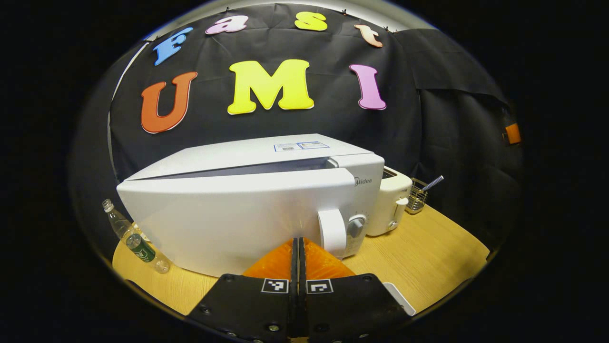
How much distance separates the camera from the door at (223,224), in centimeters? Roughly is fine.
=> 13 cm
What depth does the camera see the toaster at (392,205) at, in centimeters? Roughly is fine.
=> 28 cm
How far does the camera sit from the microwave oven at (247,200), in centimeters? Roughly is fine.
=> 12 cm
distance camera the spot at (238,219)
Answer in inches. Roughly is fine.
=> 5 in
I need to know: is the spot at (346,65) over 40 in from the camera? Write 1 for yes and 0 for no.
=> 0
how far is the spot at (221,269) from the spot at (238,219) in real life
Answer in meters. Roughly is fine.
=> 0.14 m
